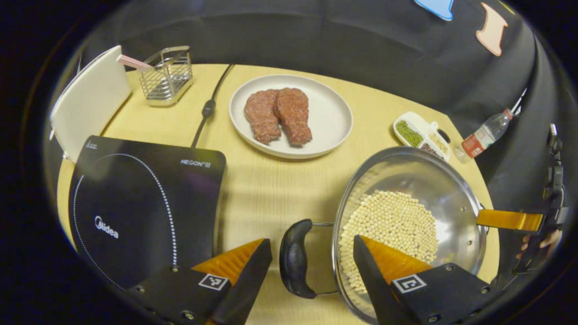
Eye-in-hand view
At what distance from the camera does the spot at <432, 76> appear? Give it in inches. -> 13.8in
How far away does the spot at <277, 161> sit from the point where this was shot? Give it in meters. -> 0.254m
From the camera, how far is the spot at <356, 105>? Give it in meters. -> 0.371m
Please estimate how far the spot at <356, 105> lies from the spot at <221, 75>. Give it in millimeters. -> 311mm
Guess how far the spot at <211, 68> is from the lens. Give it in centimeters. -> 35.5cm
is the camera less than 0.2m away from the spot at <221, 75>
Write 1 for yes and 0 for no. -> 0
